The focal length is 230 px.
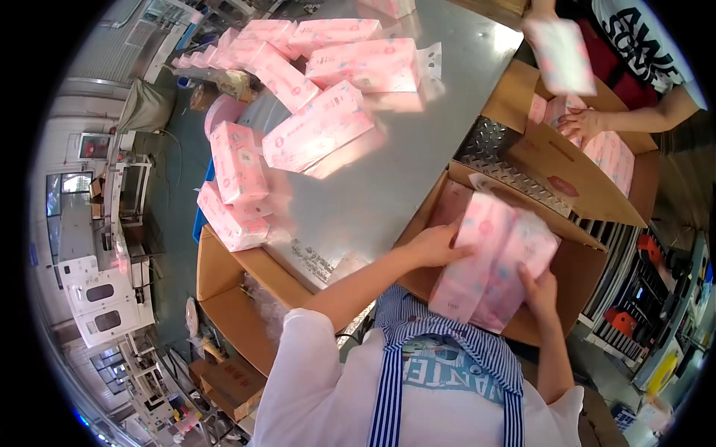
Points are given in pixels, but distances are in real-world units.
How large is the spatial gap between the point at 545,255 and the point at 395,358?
29.8 centimetres

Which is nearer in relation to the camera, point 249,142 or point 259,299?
point 249,142

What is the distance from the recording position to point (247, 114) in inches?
74.32

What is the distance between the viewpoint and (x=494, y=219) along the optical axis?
0.366 meters

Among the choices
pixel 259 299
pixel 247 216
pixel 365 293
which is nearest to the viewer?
pixel 365 293

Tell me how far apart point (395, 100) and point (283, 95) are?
29.4 centimetres

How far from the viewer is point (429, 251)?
0.389 meters

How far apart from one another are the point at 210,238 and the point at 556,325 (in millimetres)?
975

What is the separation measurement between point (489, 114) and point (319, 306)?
1.960 ft

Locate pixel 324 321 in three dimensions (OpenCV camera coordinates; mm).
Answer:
(-75, 123, 293)

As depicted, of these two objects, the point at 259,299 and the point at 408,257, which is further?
the point at 259,299

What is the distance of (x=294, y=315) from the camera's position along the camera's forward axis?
0.289 metres

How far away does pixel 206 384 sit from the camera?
5.070ft

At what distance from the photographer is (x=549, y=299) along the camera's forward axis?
30.8 cm

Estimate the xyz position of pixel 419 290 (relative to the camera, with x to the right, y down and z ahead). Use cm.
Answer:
(8.8, 12.6, 48.2)

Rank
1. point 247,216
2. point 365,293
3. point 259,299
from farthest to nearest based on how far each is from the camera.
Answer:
1. point 259,299
2. point 247,216
3. point 365,293

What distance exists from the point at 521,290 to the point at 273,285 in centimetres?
57.3

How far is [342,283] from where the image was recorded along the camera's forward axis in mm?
363

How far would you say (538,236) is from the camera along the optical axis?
31.5 centimetres

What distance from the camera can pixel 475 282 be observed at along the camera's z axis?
39.2cm

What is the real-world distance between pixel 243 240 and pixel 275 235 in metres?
0.113

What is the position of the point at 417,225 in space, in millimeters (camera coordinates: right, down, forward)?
(91, -18, 551)

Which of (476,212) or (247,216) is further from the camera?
(247,216)
